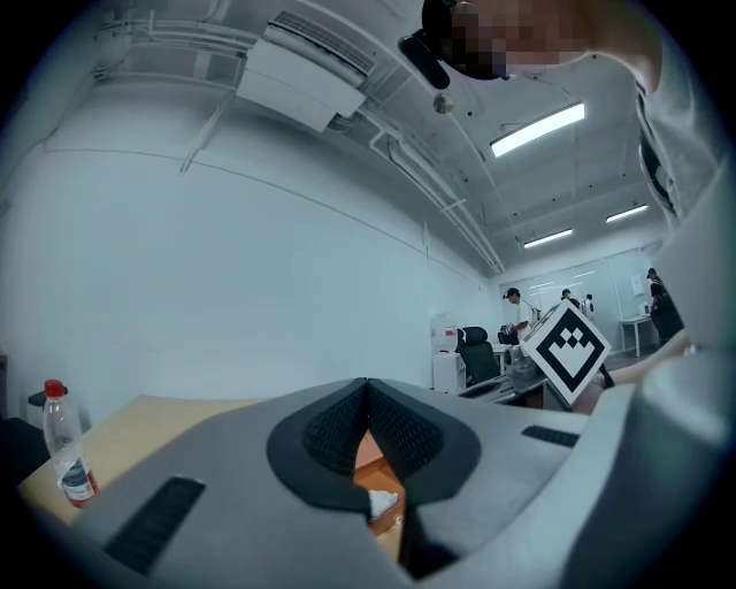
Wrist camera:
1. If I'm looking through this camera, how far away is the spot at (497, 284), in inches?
I'd say 193 inches.
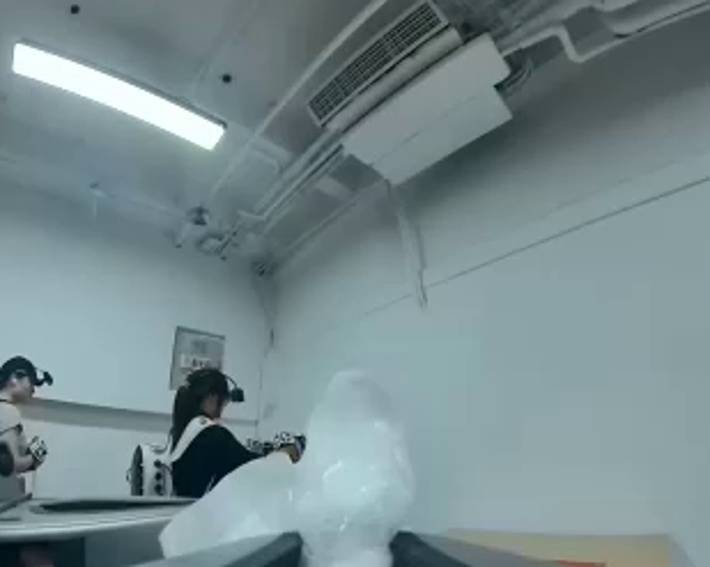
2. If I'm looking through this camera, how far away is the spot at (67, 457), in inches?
I'd say 75 inches.
